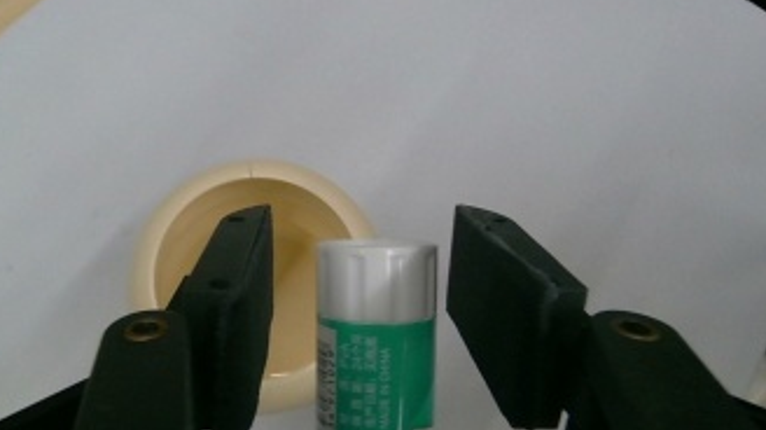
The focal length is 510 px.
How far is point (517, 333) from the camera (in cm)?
8.2
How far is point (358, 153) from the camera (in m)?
0.317
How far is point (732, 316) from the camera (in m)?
0.321
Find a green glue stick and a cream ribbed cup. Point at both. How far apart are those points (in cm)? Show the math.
Green glue stick: at (377, 358), depth ≈ 9.2 cm
Cream ribbed cup: at (185, 213), depth ≈ 19.8 cm
Gap across the image ≈ 7.2 cm
Depth gap = 19.8 - 9.2 = 10.6 cm
Total distance = sqrt(gap across the image^2 + depth gap^2) = sqrt(7.2^2 + 10.6^2) = 12.8 cm
